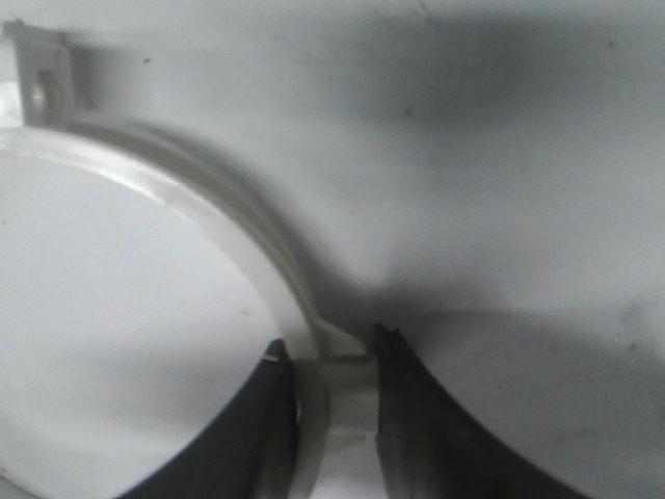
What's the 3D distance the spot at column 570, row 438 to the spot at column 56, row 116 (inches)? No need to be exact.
~5 inches
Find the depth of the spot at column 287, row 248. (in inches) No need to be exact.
~5 inches
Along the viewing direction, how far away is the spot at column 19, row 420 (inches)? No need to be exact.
~5 inches
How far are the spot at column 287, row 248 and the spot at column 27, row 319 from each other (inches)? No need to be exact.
~3 inches
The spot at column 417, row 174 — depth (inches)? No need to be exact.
~5 inches
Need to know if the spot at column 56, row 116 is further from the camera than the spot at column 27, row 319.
no
